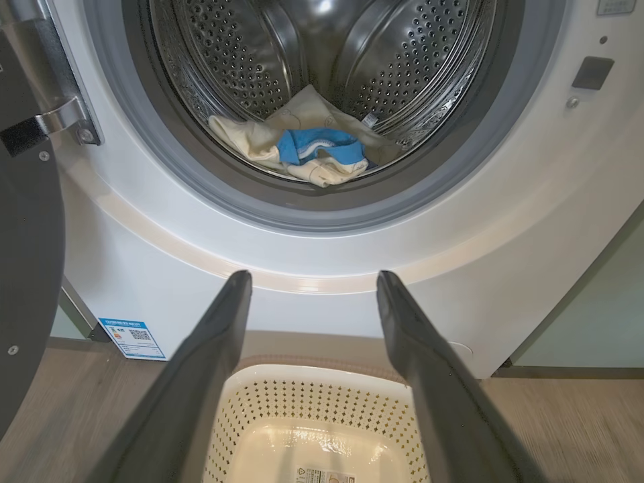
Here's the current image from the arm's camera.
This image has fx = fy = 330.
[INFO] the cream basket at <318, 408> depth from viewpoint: 47.8 centimeters
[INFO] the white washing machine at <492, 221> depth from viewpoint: 32.0 centimeters
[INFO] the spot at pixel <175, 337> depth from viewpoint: 48.2 centimeters
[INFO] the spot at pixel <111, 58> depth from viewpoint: 23.2 centimeters
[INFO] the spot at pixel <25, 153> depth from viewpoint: 21.8 centimeters
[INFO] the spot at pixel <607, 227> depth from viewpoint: 30.4 centimeters
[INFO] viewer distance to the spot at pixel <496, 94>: 24.3 centimeters
